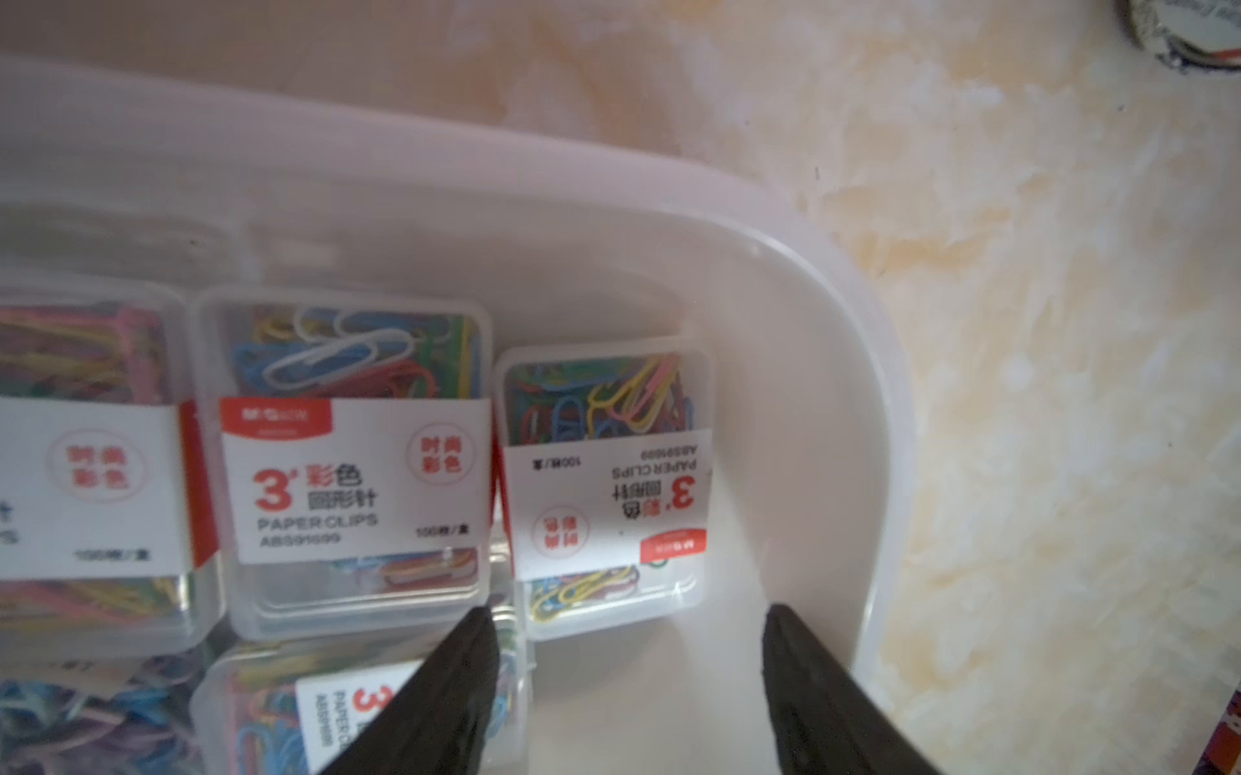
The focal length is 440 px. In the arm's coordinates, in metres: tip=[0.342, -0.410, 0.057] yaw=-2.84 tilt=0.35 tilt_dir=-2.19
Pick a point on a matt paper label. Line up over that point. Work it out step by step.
Matt paper label: at (605, 498)
Spot straight below the gripper: (607, 573)
Gap right in the image ≈ -0.002 m
Gap up in the image ≈ 0.021 m
Image right, in the arm's axes = (cos(yaw), sin(yaw)) = (cos(-2.84), sin(-2.84)) = (-0.955, -0.297)
Image up, in the arm's axes = (-sin(yaw), cos(yaw)) = (0.297, -0.955)
Move = gap right × image right + gap up × image up = -0.002 × (-0.955, -0.297) + 0.021 × (0.297, -0.955) = (0.008, -0.019) m
New position = tip + move = (0.342, -0.410) + (0.008, -0.019) = (0.350, -0.429) m
Length of the move = √(0.008² + (-0.019)²) = 0.021 m
Lined up already (within 0.02 m)? 0.021 ≥ 0.02, so no
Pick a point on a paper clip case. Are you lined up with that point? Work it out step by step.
Paper clip case: at (118, 378)
Spot straight below the gripper: (607, 573)
Gap right in the image ≈ -0.087 m
Gap up in the image ≈ 0.054 m
Image right, in the arm's axes = (cos(yaw), sin(yaw)) = (cos(-2.84), sin(-2.84)) = (-0.955, -0.297)
Image up, in the arm's axes = (-sin(yaw), cos(yaw)) = (0.297, -0.955)
Move = gap right × image right + gap up × image up = -0.087 × (-0.955, -0.297) + 0.054 × (0.297, -0.955) = (0.099, -0.026) m
New position = tip + move = (0.342, -0.410) + (0.099, -0.026) = (0.441, -0.436) m
Length of the move = √(0.099² + (-0.026)²) = 0.102 m
Lined up (within 0.02 m)? 0.102 ≥ 0.02, so no
